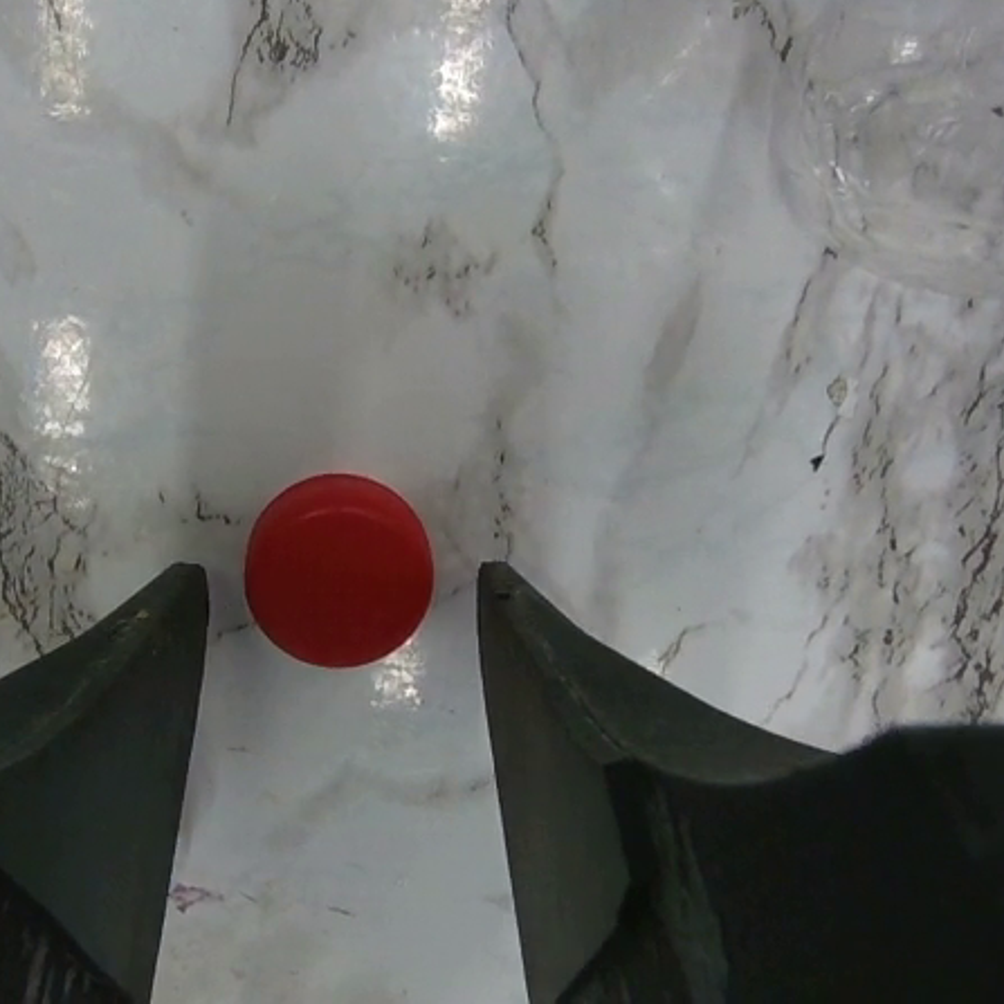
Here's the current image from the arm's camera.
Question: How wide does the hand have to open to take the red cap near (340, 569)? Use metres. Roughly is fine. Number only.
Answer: 0.03

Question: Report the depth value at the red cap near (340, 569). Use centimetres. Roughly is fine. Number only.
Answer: 14

